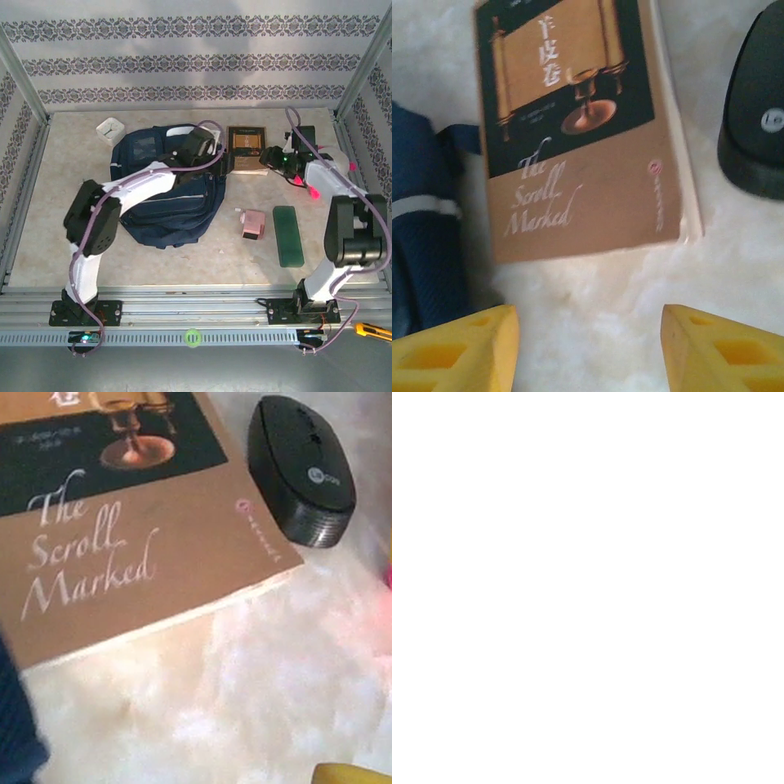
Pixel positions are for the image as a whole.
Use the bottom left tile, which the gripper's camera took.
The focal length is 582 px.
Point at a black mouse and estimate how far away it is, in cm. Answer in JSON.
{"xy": [302, 469], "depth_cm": 30.5}
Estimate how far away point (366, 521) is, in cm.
35.4
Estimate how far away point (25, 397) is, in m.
0.263
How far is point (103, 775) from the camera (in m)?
0.232
